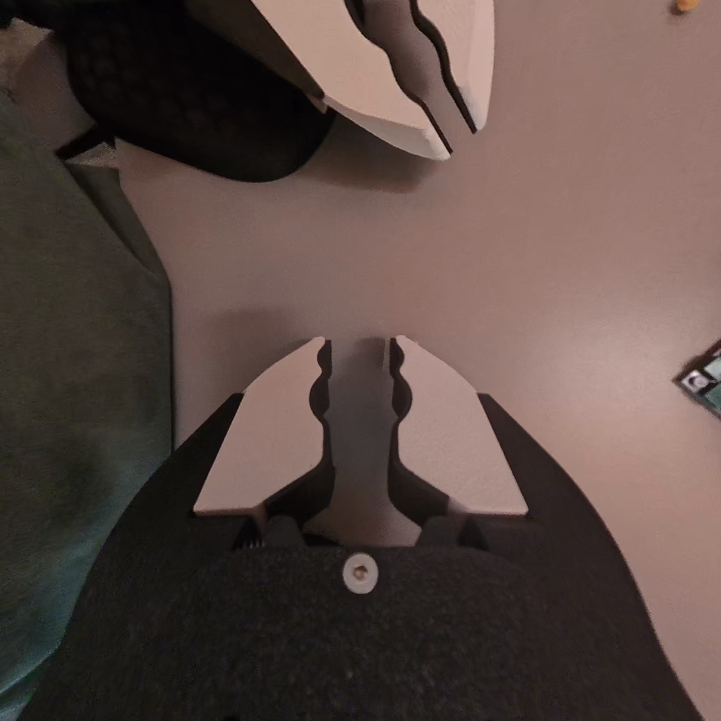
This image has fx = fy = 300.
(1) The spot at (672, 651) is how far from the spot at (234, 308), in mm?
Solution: roughly 277 mm
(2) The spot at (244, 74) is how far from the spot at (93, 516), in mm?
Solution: roughly 242 mm
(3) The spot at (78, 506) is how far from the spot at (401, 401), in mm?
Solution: roughly 166 mm
